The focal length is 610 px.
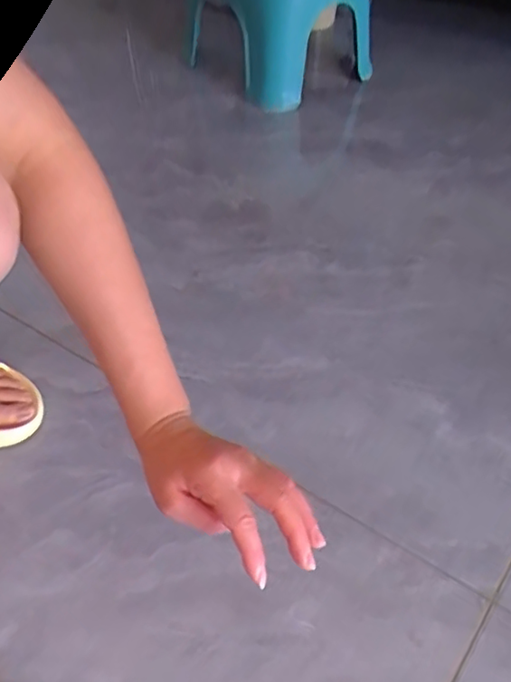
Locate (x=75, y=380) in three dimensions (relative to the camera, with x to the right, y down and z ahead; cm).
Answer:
(-20.5, 4.6, 67.9)

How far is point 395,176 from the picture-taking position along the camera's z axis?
3.191ft

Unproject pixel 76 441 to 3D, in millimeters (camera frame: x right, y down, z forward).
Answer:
(-184, 103, 605)

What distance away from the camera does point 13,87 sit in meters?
0.369

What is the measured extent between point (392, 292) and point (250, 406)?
265 millimetres

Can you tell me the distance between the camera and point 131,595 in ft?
1.628

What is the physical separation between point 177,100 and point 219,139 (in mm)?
181

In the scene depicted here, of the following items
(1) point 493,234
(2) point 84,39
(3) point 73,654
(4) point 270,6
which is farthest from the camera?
(2) point 84,39

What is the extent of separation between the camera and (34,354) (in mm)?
695

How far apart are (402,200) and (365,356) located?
14.29 inches

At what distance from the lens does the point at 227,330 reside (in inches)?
27.85

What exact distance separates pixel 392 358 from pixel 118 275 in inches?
14.44

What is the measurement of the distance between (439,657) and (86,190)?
441mm

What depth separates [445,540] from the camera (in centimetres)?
53.8

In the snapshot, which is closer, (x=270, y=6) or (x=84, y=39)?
(x=270, y=6)

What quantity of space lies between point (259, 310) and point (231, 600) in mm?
348

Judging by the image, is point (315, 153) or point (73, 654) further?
point (315, 153)

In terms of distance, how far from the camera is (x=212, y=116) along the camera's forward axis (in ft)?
3.639

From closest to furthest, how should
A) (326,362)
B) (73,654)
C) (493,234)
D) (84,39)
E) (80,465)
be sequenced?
(73,654) → (80,465) → (326,362) → (493,234) → (84,39)

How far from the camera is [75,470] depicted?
58.1 cm

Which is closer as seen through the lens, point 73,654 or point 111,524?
point 73,654

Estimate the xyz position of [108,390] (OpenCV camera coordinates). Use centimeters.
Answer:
(-16.6, 5.7, 67.2)

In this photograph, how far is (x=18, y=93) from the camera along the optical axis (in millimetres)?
372
